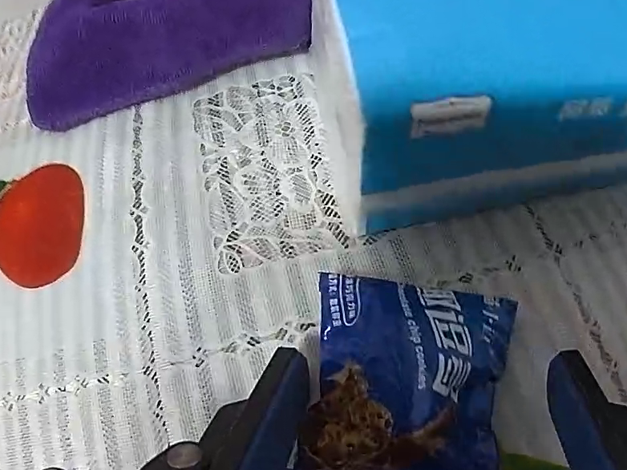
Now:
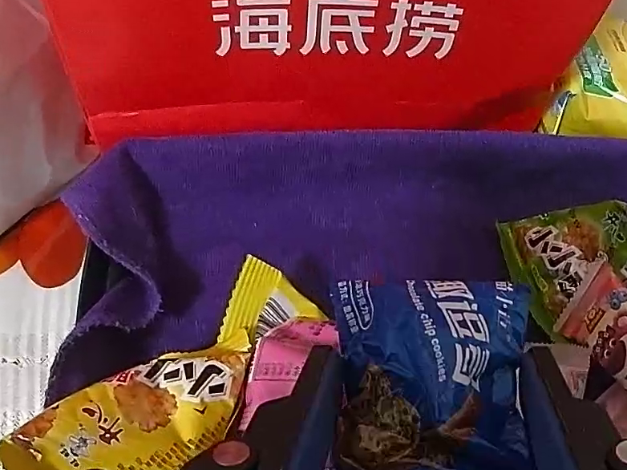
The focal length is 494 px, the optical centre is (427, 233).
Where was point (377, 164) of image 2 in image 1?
out of view
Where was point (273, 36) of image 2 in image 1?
out of view
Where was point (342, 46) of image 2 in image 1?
out of view
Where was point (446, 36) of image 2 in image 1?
out of view
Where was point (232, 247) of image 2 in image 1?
out of view
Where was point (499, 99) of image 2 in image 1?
out of view
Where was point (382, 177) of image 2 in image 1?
out of view
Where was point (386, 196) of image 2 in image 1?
out of view
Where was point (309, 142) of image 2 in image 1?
out of view
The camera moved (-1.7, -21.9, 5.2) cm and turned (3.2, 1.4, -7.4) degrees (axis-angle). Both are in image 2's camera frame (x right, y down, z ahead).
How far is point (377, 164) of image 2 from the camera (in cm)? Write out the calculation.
Same point in image 1: out of view, so can't triangulate
Estimated depth ≈ 22.3 cm
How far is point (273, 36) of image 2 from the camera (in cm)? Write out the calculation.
Same point in image 1: out of view, so can't triangulate
Estimated depth ≈ 17.0 cm
